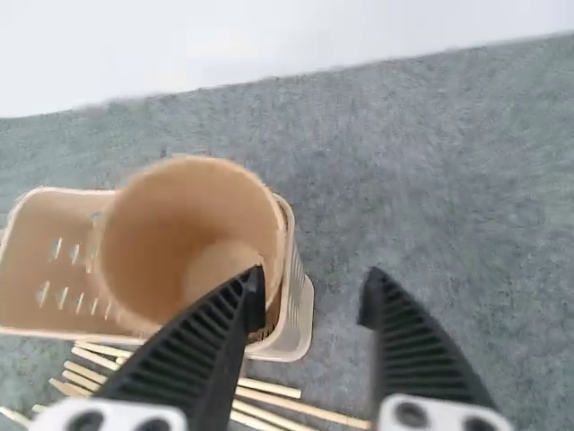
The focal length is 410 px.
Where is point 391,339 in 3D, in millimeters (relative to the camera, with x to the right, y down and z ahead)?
(26, 31, 98)

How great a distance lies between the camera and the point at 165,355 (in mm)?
91

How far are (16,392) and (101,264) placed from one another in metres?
0.255

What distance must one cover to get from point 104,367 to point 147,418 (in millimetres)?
301

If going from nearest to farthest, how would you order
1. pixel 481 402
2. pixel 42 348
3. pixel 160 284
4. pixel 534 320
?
pixel 481 402 → pixel 160 284 → pixel 534 320 → pixel 42 348

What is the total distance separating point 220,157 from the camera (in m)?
0.395

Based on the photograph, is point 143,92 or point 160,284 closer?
point 160,284

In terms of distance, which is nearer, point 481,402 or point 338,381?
point 481,402

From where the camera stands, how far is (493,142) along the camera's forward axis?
0.359 metres

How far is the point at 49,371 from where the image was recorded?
340 millimetres

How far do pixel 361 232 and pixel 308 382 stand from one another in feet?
0.414

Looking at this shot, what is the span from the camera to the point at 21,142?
1.444 feet

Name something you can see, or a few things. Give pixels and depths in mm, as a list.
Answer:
- top cup (179, 243): 220 mm

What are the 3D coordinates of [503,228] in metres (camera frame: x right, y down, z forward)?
(0.177, 0.014, 0.329)

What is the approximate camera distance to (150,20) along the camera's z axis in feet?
1.160

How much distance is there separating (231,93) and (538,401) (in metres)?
0.370

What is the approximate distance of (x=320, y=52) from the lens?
393mm

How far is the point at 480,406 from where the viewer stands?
3.08 inches
